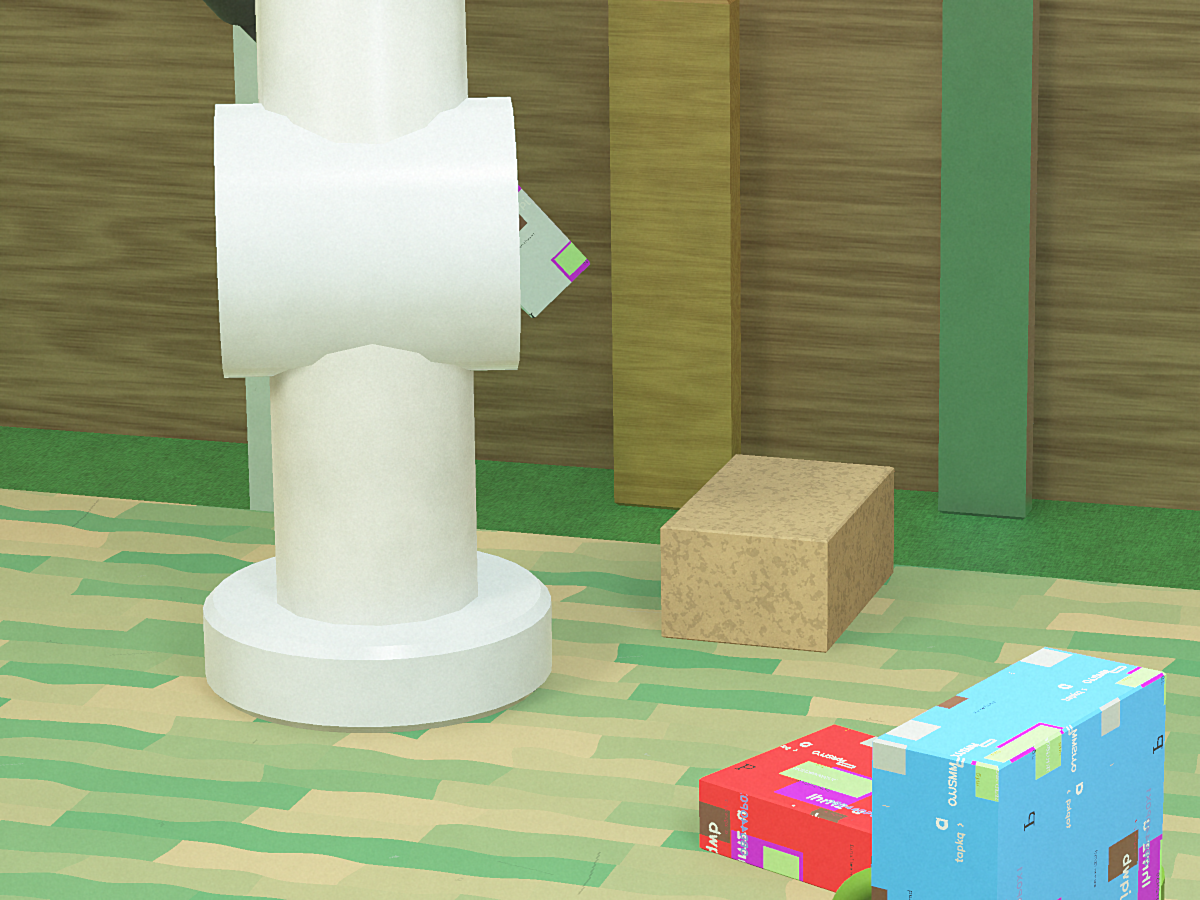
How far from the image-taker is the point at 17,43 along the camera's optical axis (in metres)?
4.97

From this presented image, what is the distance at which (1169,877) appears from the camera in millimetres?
1608

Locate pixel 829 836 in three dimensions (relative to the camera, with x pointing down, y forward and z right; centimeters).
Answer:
(13.4, 159.3, 8.0)

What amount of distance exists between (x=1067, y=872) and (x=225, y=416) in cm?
381.7

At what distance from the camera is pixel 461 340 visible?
5.708 ft

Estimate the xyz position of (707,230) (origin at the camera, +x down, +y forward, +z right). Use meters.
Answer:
(-0.223, 4.674, 0.109)

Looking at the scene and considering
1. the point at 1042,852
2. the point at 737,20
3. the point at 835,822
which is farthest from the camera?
the point at 737,20

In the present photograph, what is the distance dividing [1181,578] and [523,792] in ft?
9.54

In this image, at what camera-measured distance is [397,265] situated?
1.72 m

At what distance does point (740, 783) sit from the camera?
162.5 cm

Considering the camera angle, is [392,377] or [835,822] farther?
[392,377]

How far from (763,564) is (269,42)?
0.29 metres

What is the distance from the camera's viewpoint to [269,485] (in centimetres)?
426.3

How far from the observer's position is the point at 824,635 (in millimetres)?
1837

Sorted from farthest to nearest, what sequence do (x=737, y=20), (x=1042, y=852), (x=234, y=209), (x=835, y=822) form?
1. (x=737, y=20)
2. (x=234, y=209)
3. (x=835, y=822)
4. (x=1042, y=852)

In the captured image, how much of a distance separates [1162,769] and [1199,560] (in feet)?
10.95

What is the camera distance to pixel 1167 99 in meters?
4.64

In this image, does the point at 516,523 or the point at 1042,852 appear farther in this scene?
the point at 516,523

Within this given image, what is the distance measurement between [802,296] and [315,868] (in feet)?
10.52

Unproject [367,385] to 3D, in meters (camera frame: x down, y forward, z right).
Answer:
(-0.024, 1.744, -0.088)

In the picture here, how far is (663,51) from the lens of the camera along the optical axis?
4634mm

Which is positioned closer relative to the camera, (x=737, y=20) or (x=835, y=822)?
(x=835, y=822)

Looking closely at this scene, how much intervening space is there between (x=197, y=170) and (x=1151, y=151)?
3.397 feet
